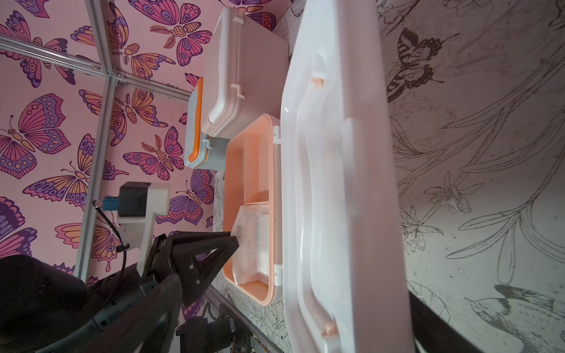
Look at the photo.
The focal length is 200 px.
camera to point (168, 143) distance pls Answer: Around 82.6 cm.
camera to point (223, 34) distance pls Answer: Around 37.7 cm.
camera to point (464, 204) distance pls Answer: Around 19.1 cm.
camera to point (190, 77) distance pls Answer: Around 78.5 cm.
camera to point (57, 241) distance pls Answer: Around 61.0 cm.
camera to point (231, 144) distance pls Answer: Around 35.4 cm.
